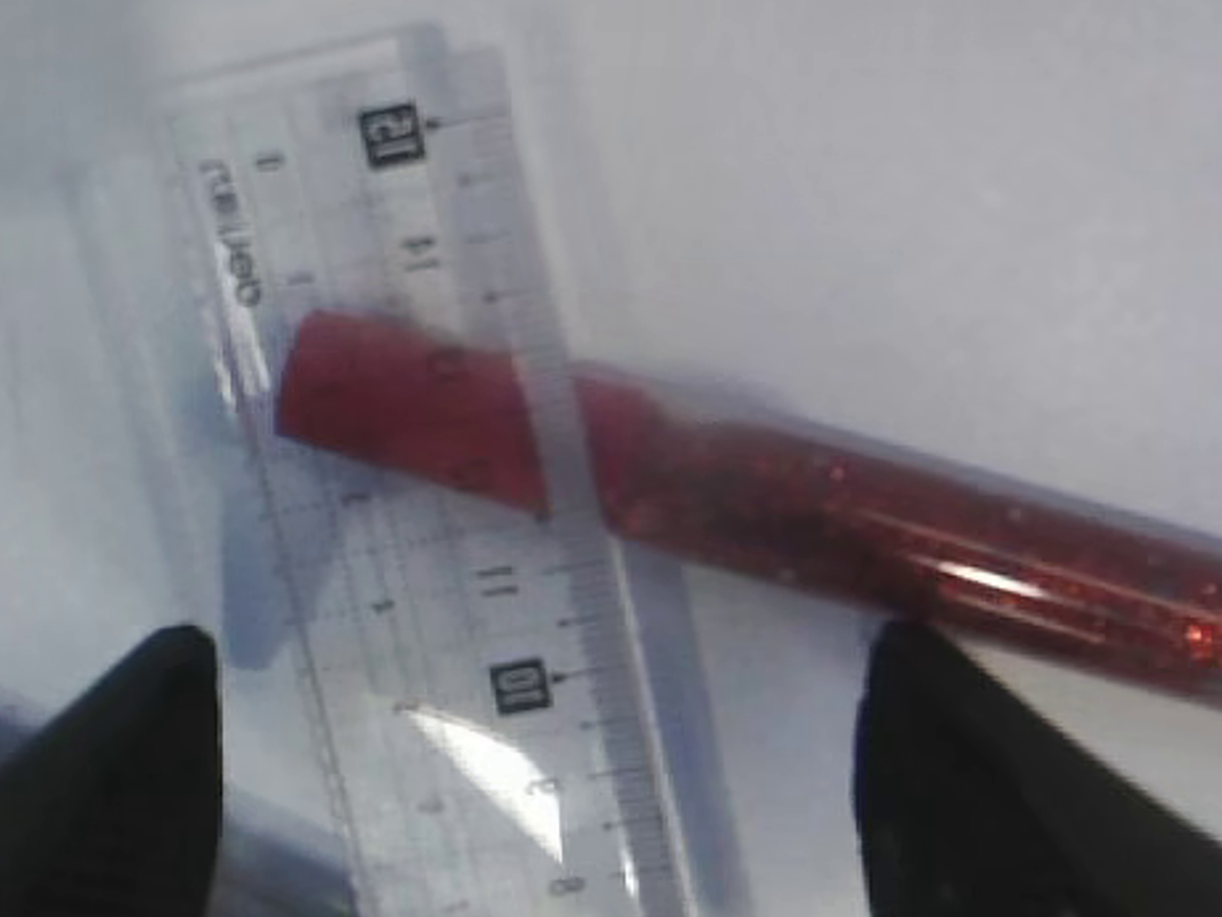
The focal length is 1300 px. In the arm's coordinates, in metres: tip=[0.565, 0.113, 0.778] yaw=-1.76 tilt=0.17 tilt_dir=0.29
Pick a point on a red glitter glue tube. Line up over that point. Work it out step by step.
Red glitter glue tube: at (1122, 597)
Spot straight below the gripper: (538, 704)
Error right in the picture ≈ 0.053 m
Error up in the picture ≈ 0.012 m
Picture right, in the arm's axes = (cos(yaw), sin(yaw)) = (cos(-1.76), sin(-1.76)) = (-0.188, -0.982)
Picture up, in the arm's axes = (-sin(yaw), cos(yaw)) = (0.982, -0.188)
Move = error right × picture right + error up × picture up = 0.053 × (-0.188, -0.982) + 0.012 × (0.982, -0.188) = (0.002, -0.054) m
New position = tip + move = (0.565, 0.113) + (0.002, -0.054) = (0.567, 0.059) m
Distance to move = √(0.002² + (-0.054)²) = 0.054 m
Lined up already (within 0.02 m)? 0.054 ≥ 0.02, so no
